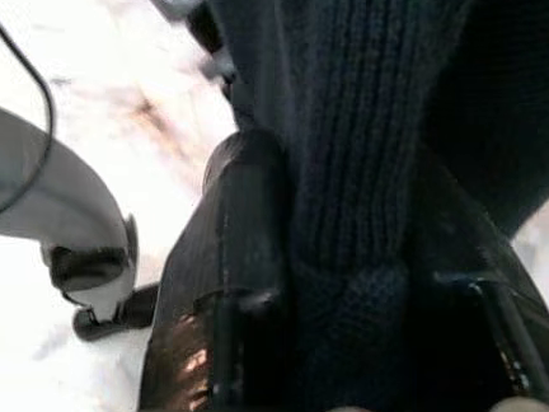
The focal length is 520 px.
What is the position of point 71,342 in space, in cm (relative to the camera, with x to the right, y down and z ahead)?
(-34.2, 22.9, 88.0)

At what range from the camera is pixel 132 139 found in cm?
103.3

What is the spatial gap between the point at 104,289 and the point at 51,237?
0.144 meters

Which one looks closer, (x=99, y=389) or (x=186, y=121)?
(x=99, y=389)

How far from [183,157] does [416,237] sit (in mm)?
974

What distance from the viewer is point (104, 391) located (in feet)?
2.763

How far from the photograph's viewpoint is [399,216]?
0.199 feet

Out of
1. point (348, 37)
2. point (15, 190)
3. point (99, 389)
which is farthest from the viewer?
point (99, 389)

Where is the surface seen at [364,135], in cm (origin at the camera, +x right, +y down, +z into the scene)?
(1.0, -0.8, 5.7)

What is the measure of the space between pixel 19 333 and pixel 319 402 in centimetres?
95.5

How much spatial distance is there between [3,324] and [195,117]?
519 mm

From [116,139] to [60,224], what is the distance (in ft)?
2.115

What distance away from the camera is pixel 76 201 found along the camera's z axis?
41.7cm

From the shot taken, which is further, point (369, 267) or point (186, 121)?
point (186, 121)

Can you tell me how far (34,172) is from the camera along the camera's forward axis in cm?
37.0

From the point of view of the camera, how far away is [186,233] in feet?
0.228

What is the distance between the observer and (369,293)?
59 mm

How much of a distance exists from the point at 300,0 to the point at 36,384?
3.068 ft

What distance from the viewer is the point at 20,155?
0.363 metres

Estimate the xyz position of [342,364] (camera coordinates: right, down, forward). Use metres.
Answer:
(0.008, 0.018, 0.061)

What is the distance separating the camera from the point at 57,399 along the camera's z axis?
0.839 meters

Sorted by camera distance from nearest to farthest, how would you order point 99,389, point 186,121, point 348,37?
point 348,37 < point 99,389 < point 186,121

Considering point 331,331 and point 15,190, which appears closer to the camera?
point 331,331
